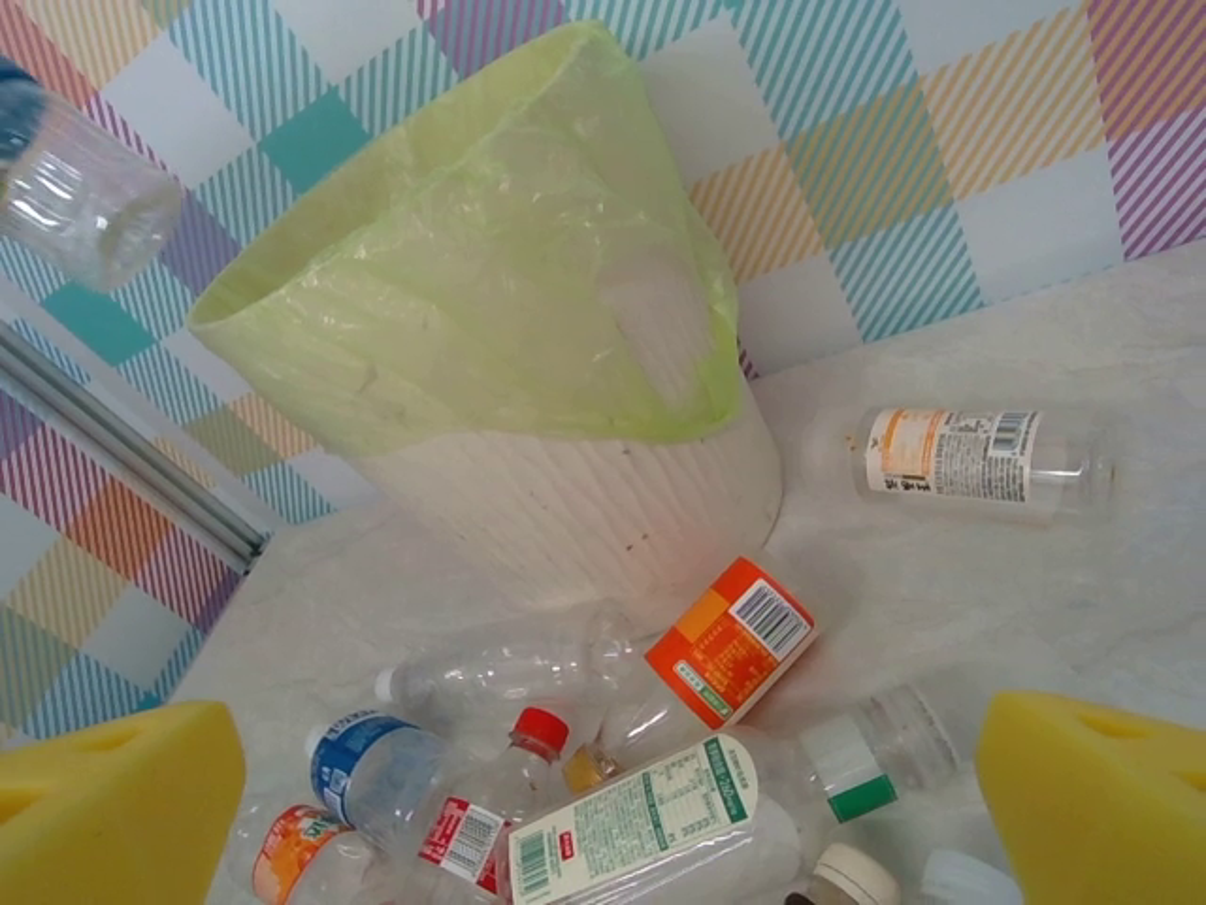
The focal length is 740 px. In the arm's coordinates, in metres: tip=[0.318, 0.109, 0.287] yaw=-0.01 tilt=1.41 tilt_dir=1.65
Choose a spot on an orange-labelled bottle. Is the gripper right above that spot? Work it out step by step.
Orange-labelled bottle: at (726, 643)
Spot straight below the gripper: below the image
Offset right in the image ~ -0.051 m
Offset up in the image ~ 0.187 m
Image right, in the arm's axes = (cos(yaw), sin(yaw)) = (cos(-0.01), sin(-0.01)) = (1.000, -0.010)
Image up, in the arm's axes = (-sin(yaw), cos(yaw)) = (0.010, 1.000)
Move = offset right * image right + offset up * image up = -0.051 * (1.000, -0.010) + 0.187 * (0.010, 1.000) = (-0.049, 0.188) m
Target = tip + move = (0.318, 0.109) + (-0.049, 0.188) = (0.269, 0.297) m
Length of the move = sqrt((-0.049)**2 + 0.188**2) = 0.194 m
Lined up (within 0.02 m)? 0.194 >= 0.02, so no
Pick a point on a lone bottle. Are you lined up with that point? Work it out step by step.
Lone bottle: at (961, 459)
Spot straight below the gripper: below the image
Offset right in the image ~ 0.090 m
Offset up in the image ~ 0.248 m
Image right, in the arm's axes = (cos(yaw), sin(yaw)) = (cos(-0.01), sin(-0.01)) = (1.000, -0.010)
Image up, in the arm's axes = (-sin(yaw), cos(yaw)) = (0.010, 1.000)
Move = offset right * image right + offset up * image up = 0.090 * (1.000, -0.010) + 0.248 * (0.010, 1.000) = (0.092, 0.247) m
Target = tip + move = (0.318, 0.109) + (0.092, 0.247) = (0.410, 0.356) m
Length of the move = sqrt(0.092**2 + 0.247**2) = 0.264 m
Lined up (within 0.02 m)? 0.264 >= 0.02, so no
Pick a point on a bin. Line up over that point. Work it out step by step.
Bin: at (568, 474)
Spot straight below the gripper: below the image
Offset right in the image ~ -0.087 m
Offset up in the image ~ 0.241 m
Image right, in the arm's axes = (cos(yaw), sin(yaw)) = (cos(-0.01), sin(-0.01)) = (1.000, -0.010)
Image up, in the arm's axes = (-sin(yaw), cos(yaw)) = (0.010, 1.000)
Move = offset right * image right + offset up * image up = -0.087 * (1.000, -0.010) + 0.241 * (0.010, 1.000) = (-0.085, 0.242) m
Target = tip + move = (0.318, 0.109) + (-0.085, 0.242) = (0.233, 0.351) m
Length of the move = sqrt((-0.085)**2 + 0.242**2) = 0.256 m
Lined up to begin with (within 0.02 m)? 0.256 >= 0.02, so no
